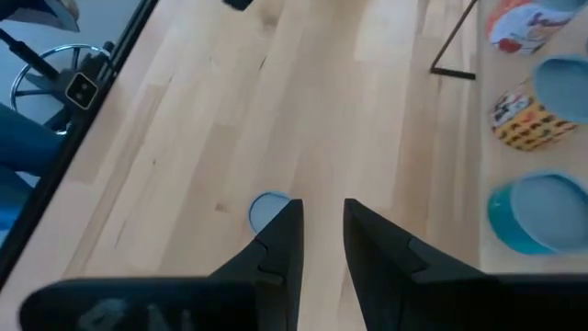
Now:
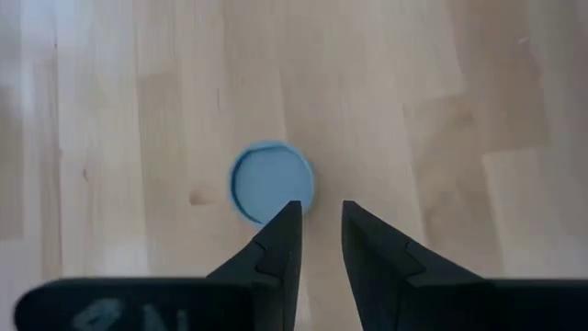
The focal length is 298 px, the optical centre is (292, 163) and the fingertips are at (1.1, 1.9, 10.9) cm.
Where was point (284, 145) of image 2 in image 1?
[286, 197]
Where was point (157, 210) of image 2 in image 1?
[192, 204]
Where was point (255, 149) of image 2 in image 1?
[272, 192]
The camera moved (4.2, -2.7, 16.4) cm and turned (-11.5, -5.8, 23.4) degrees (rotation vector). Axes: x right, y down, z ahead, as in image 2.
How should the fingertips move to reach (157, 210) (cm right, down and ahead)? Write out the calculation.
Match in image 1: (192, 204)
Lens distortion: small
With the camera's turn undone = (192, 204) rotated by (11.5, 5.8, -23.4) degrees = (237, 174)
Disparity in x = 237 - 157 = 80 px
Pixels from centre = 237 - 292 = -55 px
Depth = (focal length * move right - pixels from centre * move ahead) / disparity = (298 * 4.2 - (-55) * 16.4) / 80 = (1251.6 - (-902)) / 80 = 2153.6 / 80 = 26.9 cm
Right of the camera = (x - centre x) * depth / focal length = (157 - 292) * 26.9 / 298 = -12.2 cm
Down from the camera = (y - centre y) * depth / focal length = (210 - 163) * 26.9 / 298 = 4.2 cm
From the fingertips = (right, down, depth) - fingertips = (-12.2, 4.2, 26.9) - (1.1, 1.9, 10.9) = (-13.3, 2.3, 16.0) cm
Would the fingertips close on that exact spot? no
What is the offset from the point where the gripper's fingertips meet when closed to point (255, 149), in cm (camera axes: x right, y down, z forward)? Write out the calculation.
Match in image 1: (272, 192)
Lens distortion: small
With the camera's turn undone = (272, 192) rotated by (11.5, 5.8, -23.4) degrees = (303, 133)
Disparity in x = 303 - 255 = 48 px
Pixels from centre = 303 - 292 = 11 px
Depth = (focal length * move right - pixels from centre * move ahead) / disparity = (298 * 4.2 - 11 * 16.4) / 48 = (1251.6 - 180.4) / 48 = 1071.2 / 48 = 22.3 cm
Right of the camera = (x - centre x) * depth / focal length = (255 - 292) * 22.3 / 298 = -2.8 cm
Down from the camera = (y - centre y) * depth / focal length = (149 - 163) * 22.3 / 298 = -1.0 cm
From the fingertips = (right, down, depth) - fingertips = (-2.8, -1.0, 22.3) - (1.1, 1.9, 10.9) = (-3.9, -2.9, 11.4) cm
Would the fingertips close on that exact spot? no
